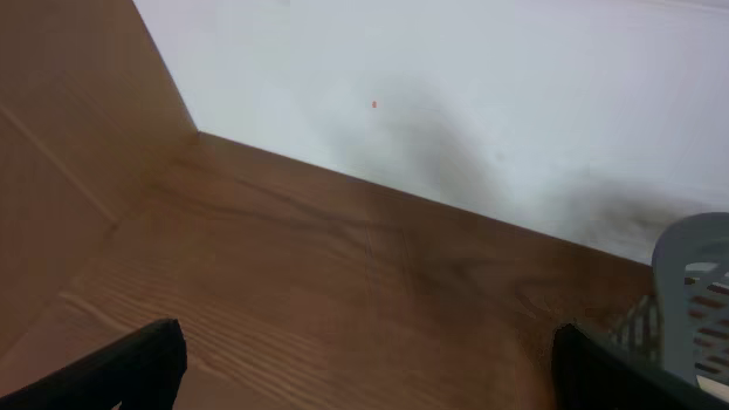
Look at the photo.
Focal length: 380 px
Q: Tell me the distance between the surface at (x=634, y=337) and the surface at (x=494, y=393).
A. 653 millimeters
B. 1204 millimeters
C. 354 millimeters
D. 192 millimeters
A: D
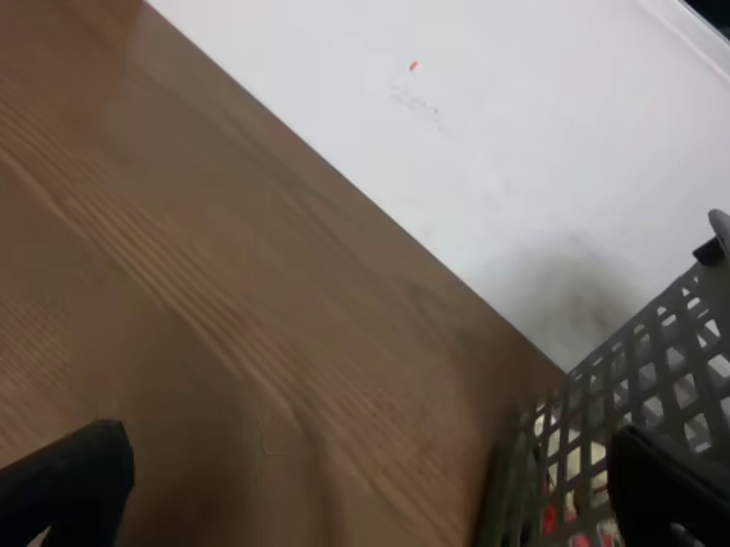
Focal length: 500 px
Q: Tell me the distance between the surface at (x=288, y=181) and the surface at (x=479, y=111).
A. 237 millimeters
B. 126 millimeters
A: A
